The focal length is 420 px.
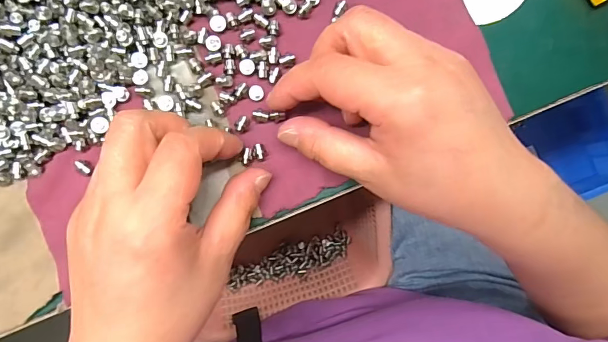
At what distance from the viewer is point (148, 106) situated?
0.742 ft

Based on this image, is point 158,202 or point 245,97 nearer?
point 158,202

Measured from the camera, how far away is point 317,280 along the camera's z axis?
18.01 inches

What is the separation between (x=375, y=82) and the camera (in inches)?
6.91

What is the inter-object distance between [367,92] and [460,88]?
40 mm

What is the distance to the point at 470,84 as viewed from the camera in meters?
0.19

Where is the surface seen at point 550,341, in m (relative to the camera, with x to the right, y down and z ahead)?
(0.123, 0.085, 0.212)

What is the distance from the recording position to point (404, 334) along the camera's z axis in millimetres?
230

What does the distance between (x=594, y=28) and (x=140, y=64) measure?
0.26 metres

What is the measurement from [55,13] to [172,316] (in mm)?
165

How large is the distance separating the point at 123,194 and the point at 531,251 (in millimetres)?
187

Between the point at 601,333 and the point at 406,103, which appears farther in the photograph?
the point at 601,333

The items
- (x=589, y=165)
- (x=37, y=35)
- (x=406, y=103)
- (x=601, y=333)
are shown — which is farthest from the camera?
(x=589, y=165)

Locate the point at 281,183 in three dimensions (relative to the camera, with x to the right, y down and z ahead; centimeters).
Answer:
(-1.2, 0.7, 23.3)

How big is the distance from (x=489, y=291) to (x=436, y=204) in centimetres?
23.3

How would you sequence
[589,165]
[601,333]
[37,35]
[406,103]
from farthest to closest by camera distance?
[589,165]
[601,333]
[37,35]
[406,103]

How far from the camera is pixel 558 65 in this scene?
246mm

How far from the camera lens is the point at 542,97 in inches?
9.57

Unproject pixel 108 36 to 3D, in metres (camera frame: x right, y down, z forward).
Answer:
(-0.101, -0.070, 0.220)

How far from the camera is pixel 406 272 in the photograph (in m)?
0.40

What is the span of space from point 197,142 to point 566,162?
1.18 metres

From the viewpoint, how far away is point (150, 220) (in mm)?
173

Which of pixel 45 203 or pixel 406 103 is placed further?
pixel 45 203
